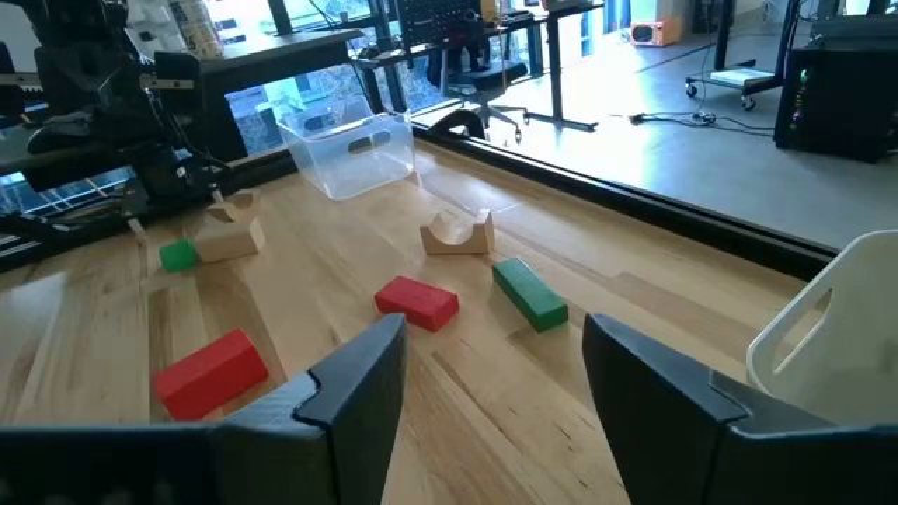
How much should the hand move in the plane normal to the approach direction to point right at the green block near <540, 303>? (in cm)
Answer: The in-plane displacement from the gripper axis to the green block near <540, 303> amounts to 4.7 cm to the right and 8.9 cm down.
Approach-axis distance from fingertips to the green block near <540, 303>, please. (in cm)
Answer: The approach depth from the fingertips to the green block near <540, 303> is about 19.1 cm.
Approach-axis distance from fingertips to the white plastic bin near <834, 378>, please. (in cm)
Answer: The approach depth from the fingertips to the white plastic bin near <834, 378> is about 10.7 cm.
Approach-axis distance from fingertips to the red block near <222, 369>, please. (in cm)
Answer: The approach depth from the fingertips to the red block near <222, 369> is about 15.6 cm.
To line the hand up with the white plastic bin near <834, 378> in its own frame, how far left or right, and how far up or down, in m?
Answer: To line the gripper up with the white plastic bin near <834, 378> in its own frame, it should move 0.190 m to the right and 0.091 m down.
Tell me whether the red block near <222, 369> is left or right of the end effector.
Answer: Relative to the end effector, the red block near <222, 369> falls on the left.
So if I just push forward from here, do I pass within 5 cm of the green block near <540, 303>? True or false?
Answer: False
